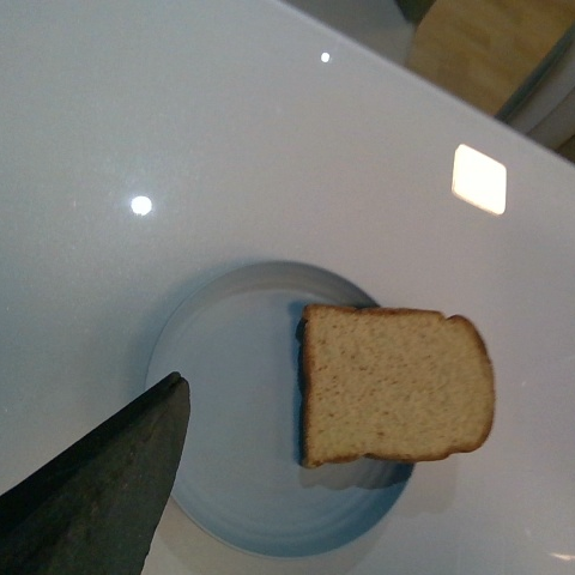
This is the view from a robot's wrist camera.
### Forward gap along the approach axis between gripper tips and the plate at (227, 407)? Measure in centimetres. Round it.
16 cm forward.

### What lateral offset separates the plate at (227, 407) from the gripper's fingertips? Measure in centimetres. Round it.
About 8 cm left.

